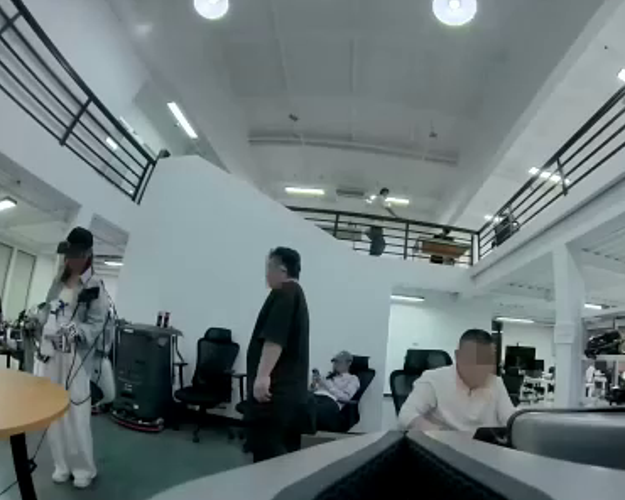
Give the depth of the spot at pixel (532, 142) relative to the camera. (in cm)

370.4 cm

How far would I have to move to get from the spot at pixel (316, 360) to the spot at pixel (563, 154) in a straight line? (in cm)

412.7 cm

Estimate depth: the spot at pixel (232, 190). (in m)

3.843 m

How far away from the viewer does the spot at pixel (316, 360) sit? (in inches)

109.9 in

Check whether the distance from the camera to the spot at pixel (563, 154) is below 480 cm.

Yes

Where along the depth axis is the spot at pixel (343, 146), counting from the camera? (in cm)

660.4 cm

